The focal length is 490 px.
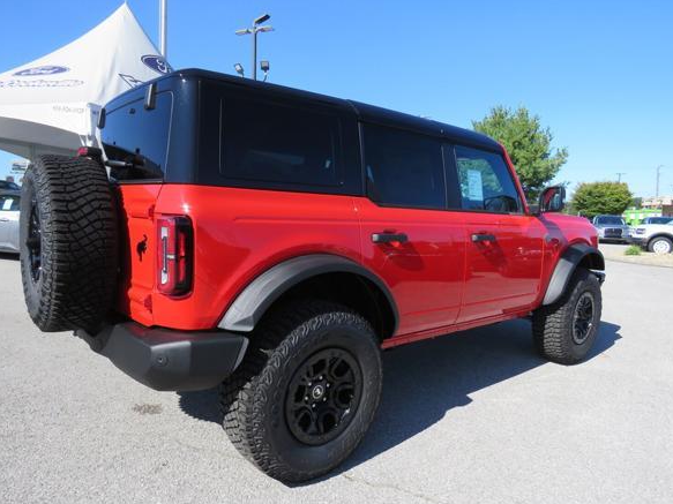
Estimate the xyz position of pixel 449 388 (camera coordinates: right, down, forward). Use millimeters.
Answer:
(896, 1080, 3895)

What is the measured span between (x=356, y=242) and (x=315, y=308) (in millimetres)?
449

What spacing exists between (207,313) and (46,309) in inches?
33.0

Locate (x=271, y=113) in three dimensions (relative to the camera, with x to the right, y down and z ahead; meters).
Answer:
(-0.33, -0.71, 2.51)

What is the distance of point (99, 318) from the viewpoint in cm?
243

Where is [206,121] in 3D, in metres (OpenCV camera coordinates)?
(-0.60, -0.60, 2.25)

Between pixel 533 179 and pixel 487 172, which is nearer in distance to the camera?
pixel 487 172

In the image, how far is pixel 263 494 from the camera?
2359 millimetres

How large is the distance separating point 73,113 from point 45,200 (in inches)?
398

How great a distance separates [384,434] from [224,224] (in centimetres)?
173

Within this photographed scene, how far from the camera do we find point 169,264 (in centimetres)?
211

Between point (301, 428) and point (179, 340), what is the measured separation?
33.0 inches

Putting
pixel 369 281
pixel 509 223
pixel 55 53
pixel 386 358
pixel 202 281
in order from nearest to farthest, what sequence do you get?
1. pixel 202 281
2. pixel 369 281
3. pixel 509 223
4. pixel 386 358
5. pixel 55 53

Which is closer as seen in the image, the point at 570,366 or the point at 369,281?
the point at 369,281

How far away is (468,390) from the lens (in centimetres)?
387

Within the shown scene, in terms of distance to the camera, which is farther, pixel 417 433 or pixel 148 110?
pixel 417 433

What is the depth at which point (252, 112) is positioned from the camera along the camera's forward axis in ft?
7.95

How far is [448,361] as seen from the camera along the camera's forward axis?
15.0ft

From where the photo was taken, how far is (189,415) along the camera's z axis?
3.12 m

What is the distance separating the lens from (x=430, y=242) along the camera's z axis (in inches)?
123

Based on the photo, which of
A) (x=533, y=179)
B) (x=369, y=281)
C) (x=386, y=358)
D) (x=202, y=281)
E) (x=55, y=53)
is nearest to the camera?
(x=202, y=281)

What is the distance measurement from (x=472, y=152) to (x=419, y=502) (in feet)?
8.19

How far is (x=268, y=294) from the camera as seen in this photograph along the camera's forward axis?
2226 mm
